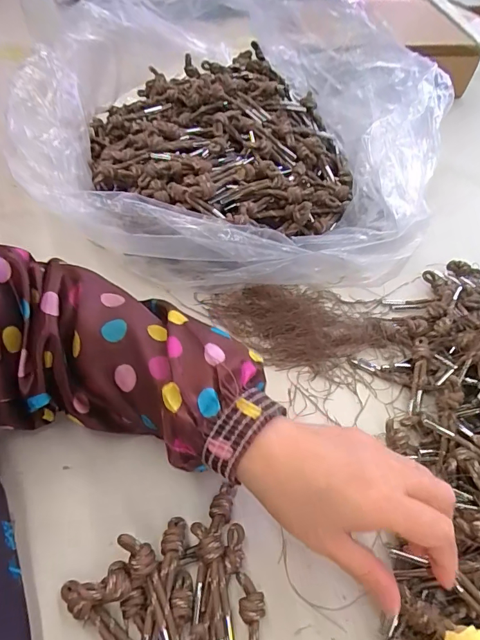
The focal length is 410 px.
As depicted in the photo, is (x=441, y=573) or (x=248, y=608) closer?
(x=441, y=573)

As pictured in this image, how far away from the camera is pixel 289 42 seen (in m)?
0.636

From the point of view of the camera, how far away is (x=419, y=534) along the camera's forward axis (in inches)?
8.29

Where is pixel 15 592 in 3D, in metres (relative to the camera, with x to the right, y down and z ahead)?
(-0.129, 0.158, 0.240)

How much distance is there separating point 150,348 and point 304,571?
0.603ft

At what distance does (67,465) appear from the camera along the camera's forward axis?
31.7cm

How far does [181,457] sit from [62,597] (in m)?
0.113

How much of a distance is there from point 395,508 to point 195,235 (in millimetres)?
272

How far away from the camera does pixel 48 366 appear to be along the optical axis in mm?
294

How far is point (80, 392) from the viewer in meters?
0.296

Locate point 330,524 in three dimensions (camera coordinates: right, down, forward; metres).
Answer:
(0.051, 0.115, 0.222)

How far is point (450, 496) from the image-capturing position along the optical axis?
0.229m

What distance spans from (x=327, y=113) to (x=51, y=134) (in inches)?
13.35

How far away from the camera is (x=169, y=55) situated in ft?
1.964

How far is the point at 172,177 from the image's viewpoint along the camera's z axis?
46.1 centimetres

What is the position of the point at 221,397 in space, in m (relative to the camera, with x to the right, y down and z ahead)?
(-0.011, 0.048, 0.253)

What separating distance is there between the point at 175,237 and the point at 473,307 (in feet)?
0.971

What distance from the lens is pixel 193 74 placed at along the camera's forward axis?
62.2 centimetres

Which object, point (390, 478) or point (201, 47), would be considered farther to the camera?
point (201, 47)

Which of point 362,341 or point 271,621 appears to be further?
point 362,341

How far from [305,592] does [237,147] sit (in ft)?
1.503

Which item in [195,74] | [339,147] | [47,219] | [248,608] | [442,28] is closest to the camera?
[248,608]

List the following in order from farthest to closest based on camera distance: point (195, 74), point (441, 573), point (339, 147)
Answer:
1. point (195, 74)
2. point (339, 147)
3. point (441, 573)
